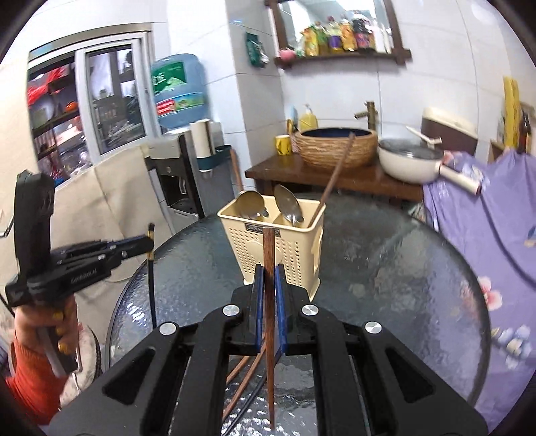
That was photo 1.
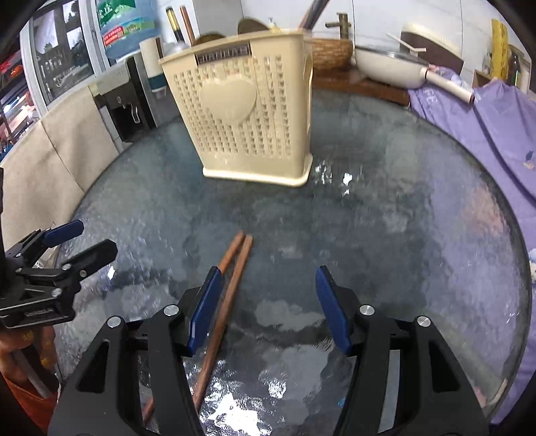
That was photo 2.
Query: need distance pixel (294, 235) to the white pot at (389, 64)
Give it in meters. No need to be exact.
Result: 0.65 m
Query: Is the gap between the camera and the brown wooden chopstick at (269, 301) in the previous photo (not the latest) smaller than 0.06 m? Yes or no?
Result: no
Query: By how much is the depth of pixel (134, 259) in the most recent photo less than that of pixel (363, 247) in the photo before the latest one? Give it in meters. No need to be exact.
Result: 0.23 m
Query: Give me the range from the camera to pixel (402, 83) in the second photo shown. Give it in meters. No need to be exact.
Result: 0.46 m
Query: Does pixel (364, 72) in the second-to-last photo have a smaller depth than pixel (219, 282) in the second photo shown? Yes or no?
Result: no
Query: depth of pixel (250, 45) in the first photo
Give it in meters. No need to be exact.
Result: 0.77 m
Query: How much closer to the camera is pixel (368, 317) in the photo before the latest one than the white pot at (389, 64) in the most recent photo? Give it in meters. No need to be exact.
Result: 0.15 m
